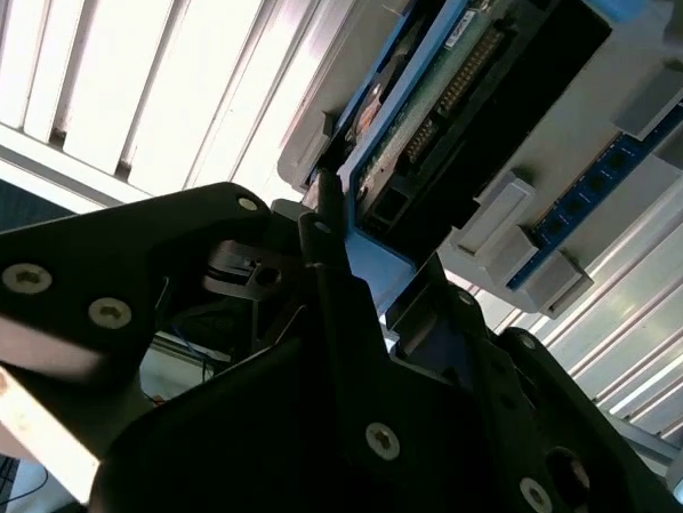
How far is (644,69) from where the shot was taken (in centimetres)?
23.2

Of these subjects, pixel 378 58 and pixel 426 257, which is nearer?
pixel 426 257

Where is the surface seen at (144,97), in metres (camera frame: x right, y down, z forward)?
(-0.109, -0.088, 0.247)

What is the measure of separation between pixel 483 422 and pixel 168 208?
7.4 centimetres

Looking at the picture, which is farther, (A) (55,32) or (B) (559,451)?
(A) (55,32)

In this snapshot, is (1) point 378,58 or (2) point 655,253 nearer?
(1) point 378,58

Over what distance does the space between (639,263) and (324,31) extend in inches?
9.90

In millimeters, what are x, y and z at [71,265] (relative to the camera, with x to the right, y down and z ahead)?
(-43, 1, 71)

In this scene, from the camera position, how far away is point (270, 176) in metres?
0.27

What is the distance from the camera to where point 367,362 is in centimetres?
7.7

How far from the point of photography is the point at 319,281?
3.56 inches

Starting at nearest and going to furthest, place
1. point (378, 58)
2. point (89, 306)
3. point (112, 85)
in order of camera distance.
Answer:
point (89, 306), point (378, 58), point (112, 85)

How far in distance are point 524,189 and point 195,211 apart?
0.693ft

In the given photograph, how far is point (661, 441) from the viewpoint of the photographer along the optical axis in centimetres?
40.0

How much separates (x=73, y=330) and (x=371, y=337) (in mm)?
48

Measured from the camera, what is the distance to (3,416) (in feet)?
0.21

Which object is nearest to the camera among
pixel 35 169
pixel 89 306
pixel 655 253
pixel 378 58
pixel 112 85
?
pixel 89 306

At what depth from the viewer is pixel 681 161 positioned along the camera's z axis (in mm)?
242

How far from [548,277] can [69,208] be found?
307mm

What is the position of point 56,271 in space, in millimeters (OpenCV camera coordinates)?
(-44, 2, 69)

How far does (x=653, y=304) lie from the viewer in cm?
32.2

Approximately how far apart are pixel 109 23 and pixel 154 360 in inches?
45.62

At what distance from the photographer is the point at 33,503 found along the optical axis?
161.1 cm
